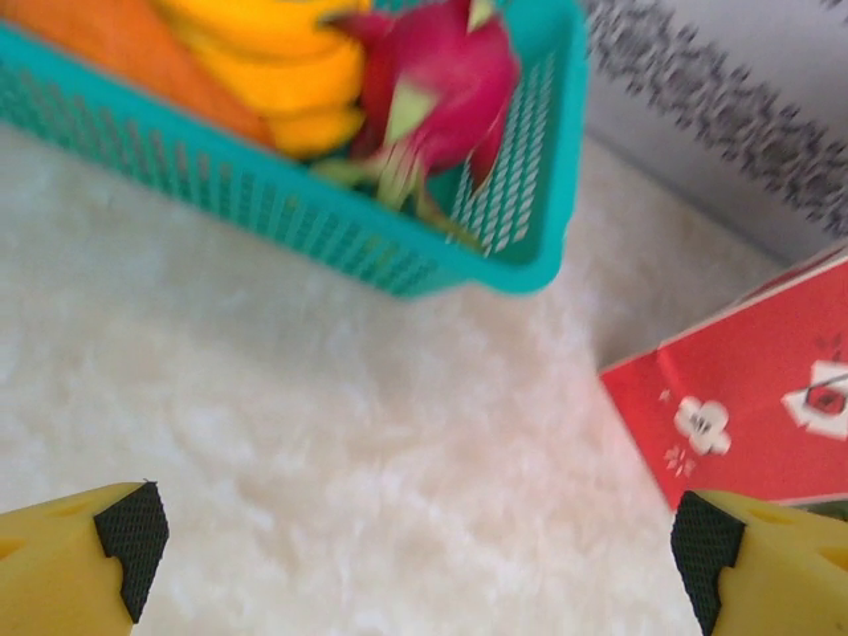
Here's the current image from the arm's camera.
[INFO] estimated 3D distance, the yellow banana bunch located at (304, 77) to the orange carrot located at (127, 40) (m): 0.107
